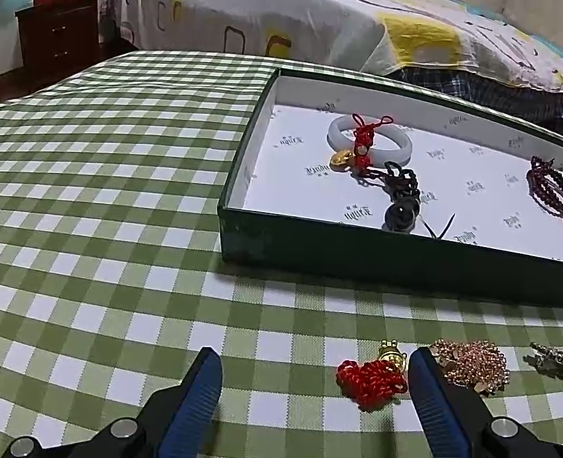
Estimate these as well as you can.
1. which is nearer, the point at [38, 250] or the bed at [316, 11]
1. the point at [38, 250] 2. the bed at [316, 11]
1
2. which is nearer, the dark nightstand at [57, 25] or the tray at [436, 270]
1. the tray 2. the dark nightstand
1
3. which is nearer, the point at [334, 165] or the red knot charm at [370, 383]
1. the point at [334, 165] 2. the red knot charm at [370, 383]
2
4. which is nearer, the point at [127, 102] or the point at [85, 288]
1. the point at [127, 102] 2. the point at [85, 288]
2
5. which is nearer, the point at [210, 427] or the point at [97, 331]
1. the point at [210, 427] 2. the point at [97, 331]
1
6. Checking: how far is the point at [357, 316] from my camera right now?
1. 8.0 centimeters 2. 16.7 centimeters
2
